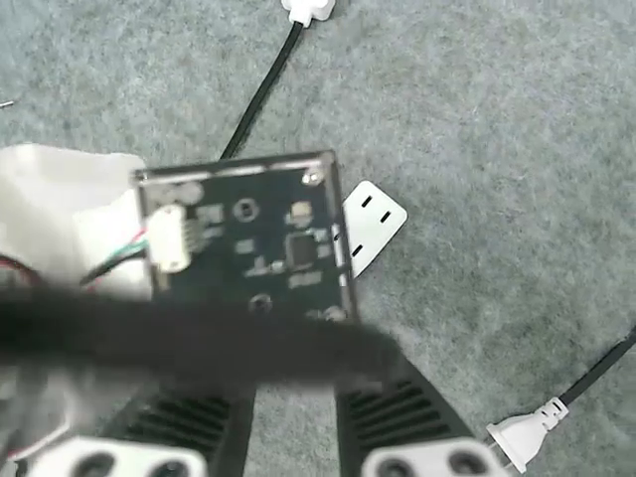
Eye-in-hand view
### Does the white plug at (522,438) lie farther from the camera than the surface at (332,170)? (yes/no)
Yes

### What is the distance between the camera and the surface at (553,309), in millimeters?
242 mm

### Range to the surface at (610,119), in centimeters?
25.2 cm

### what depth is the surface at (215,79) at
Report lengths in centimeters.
26.8 cm

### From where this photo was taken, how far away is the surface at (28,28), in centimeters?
28.0 cm

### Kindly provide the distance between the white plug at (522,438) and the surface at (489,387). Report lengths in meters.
0.029 m

